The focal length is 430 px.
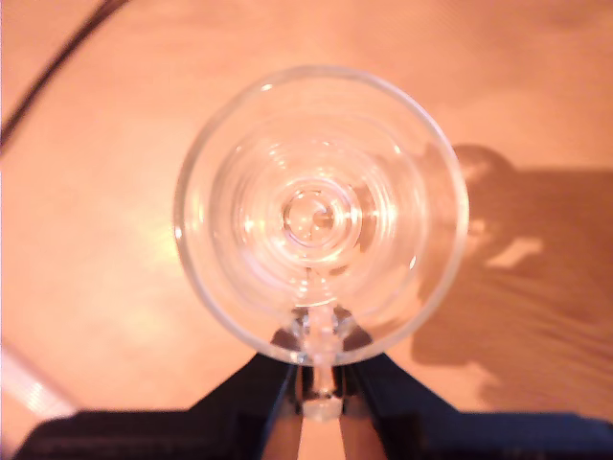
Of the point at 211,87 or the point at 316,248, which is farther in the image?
the point at 211,87

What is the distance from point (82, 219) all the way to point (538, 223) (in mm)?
270

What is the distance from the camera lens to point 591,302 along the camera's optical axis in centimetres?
25.0

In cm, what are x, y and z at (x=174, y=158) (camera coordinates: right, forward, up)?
(-8.3, 26.3, 4.3)

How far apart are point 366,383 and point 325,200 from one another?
6.9 cm

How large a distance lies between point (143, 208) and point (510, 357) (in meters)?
0.23

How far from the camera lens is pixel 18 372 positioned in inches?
10.69

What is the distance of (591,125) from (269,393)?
25.2cm

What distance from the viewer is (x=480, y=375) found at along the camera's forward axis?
25.4cm

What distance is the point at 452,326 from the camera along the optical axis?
0.836 ft

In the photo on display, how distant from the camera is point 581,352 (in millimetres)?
251

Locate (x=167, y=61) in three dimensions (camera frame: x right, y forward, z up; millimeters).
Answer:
(-87, 263, 101)

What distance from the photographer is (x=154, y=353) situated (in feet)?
0.87

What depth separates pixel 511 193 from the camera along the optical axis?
252 mm

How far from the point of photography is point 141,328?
0.27 meters

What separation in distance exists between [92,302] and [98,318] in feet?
0.04

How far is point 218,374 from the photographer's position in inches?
10.38

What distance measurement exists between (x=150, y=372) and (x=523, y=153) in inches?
10.06

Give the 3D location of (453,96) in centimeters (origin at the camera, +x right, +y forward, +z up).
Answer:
(8.2, 25.4, 7.8)
